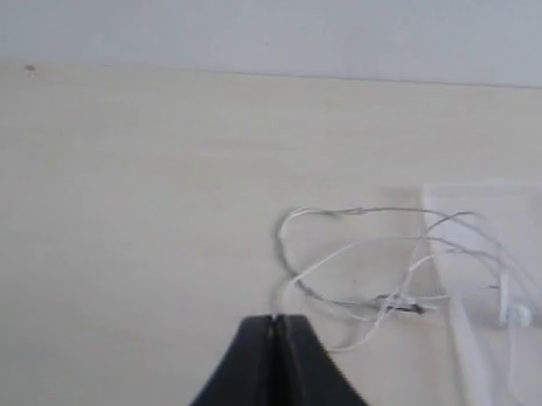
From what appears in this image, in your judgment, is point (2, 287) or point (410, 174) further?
point (410, 174)

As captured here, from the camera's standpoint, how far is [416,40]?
51.1cm

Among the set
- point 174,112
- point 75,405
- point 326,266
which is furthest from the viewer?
point 174,112

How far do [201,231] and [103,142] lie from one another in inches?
5.21

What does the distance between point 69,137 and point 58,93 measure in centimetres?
6.4

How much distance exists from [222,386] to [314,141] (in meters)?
0.412

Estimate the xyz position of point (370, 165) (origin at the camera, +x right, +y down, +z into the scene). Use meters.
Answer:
(0.082, -0.031, 0.471)

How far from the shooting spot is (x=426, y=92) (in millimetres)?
534

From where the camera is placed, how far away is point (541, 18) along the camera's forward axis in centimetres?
48.5

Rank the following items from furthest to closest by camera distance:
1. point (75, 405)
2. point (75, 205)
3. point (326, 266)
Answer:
point (75, 205), point (326, 266), point (75, 405)

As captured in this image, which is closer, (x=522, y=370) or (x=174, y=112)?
(x=522, y=370)

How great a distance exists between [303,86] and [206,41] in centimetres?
9.9

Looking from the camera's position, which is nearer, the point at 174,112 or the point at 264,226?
the point at 264,226

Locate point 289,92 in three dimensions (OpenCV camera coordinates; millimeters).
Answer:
(17, -102, 534)

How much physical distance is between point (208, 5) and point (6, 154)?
21.1 centimetres

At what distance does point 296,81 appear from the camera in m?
0.546

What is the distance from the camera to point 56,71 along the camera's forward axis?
0.555 m

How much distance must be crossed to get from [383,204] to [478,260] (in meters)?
0.079

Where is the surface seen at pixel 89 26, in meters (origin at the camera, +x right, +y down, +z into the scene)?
(-0.165, -0.161, 0.527)

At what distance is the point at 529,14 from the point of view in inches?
19.05

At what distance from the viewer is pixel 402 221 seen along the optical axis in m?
0.431

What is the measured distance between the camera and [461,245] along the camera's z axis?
0.414 m

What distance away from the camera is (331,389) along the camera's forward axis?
86mm
